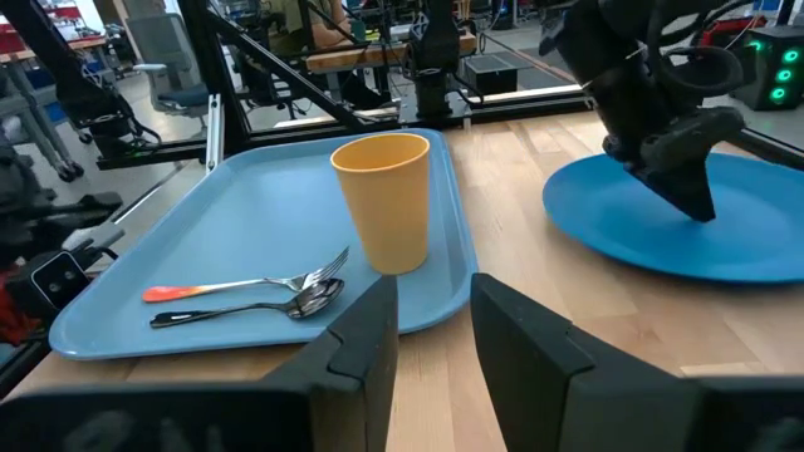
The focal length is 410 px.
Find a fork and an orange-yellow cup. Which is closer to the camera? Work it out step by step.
Fork: pixel (160, 294), depth ≈ 37.2 cm
Orange-yellow cup: pixel (395, 199), depth ≈ 31.7 cm
Compare the depths: 31.7 < 37.2
Closer to the camera: orange-yellow cup
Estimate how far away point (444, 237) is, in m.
0.407
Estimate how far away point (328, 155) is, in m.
0.664
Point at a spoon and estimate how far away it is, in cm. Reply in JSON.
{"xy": [314, 299], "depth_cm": 32.2}
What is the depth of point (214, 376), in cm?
29.0
